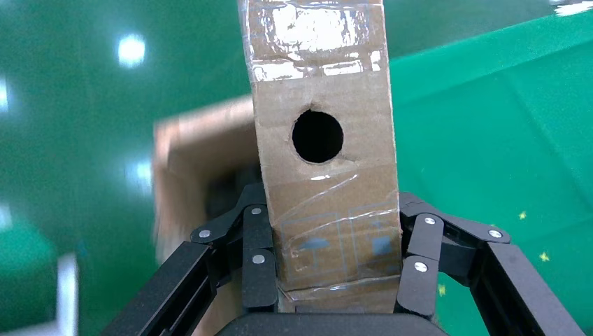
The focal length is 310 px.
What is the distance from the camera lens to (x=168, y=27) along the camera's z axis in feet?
1.57

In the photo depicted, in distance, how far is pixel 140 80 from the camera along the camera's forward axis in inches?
18.42

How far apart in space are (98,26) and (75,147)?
0.20 meters

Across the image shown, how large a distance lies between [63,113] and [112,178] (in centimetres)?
13.7

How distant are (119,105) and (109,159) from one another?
0.277 ft

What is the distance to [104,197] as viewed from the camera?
44.0 centimetres

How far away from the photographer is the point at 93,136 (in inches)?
17.96

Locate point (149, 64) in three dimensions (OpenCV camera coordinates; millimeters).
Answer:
(-231, -168, 471)

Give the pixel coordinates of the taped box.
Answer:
(322, 85)

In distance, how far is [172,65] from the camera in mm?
469

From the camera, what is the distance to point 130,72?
18.52 inches

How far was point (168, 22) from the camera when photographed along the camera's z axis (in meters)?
0.48

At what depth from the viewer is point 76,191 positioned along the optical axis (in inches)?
17.46

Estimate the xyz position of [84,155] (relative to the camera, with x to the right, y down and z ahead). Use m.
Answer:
(-0.318, -0.024, 0.452)

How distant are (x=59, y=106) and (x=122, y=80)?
0.343 feet
